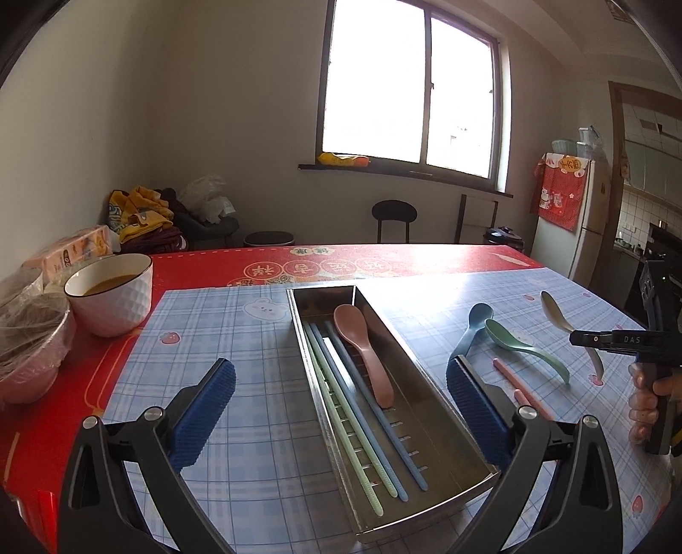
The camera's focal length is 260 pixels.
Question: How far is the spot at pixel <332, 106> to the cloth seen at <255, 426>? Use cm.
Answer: 150 centimetres.

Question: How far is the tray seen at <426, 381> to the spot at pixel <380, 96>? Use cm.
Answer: 159 centimetres.

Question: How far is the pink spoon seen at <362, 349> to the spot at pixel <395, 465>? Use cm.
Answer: 12 centimetres.

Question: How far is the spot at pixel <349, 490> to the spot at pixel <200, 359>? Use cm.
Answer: 21 centimetres.

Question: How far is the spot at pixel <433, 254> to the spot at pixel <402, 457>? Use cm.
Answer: 54 centimetres.

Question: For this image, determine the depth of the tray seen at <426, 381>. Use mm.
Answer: 191 millimetres.

